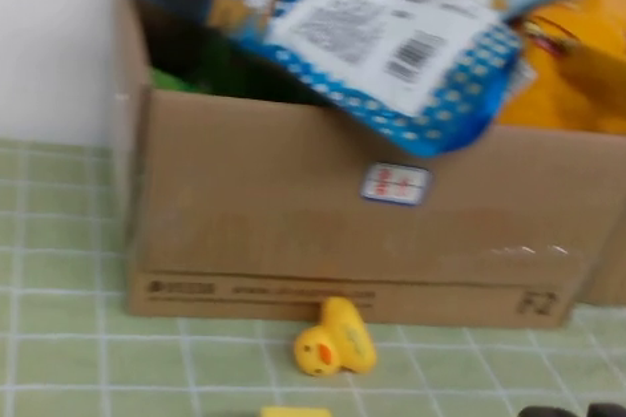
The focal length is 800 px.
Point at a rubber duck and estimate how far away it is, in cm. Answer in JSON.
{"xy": [336, 344], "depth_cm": 47.4}
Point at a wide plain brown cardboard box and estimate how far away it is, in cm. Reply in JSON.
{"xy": [247, 221], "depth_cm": 45.8}
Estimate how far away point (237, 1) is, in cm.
45.2
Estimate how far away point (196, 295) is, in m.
0.492
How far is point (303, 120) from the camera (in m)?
0.424
